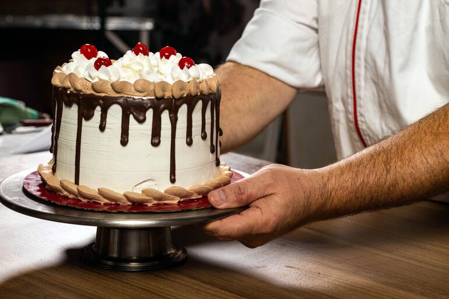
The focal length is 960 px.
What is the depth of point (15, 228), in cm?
116.8
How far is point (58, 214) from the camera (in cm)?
98.7
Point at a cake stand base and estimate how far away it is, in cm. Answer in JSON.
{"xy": [134, 249], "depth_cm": 106.2}
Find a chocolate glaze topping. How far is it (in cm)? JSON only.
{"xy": [139, 115], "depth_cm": 104.5}
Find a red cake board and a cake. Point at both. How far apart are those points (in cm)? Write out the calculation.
Red cake board: pixel (58, 199), depth ≈ 104.1 cm
Cake: pixel (134, 128), depth ≈ 104.9 cm
Offset across the image ≈ 11.2 cm
Depth offset = 104.9 - 104.1 = 0.8 cm
Distance = √(offset across the image² + depth offset²) = √(11.2² + 0.8²) = 11.2 cm
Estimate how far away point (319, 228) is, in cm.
122.4
